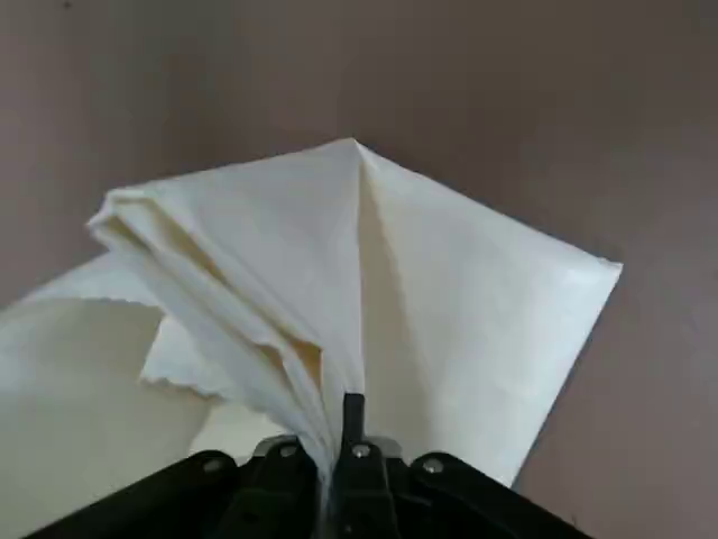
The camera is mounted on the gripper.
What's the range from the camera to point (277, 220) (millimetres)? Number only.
167
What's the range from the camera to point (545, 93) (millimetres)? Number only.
249
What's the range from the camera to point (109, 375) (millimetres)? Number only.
217
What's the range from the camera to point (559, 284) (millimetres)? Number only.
245
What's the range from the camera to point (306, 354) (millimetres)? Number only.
148
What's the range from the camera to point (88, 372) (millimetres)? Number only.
215
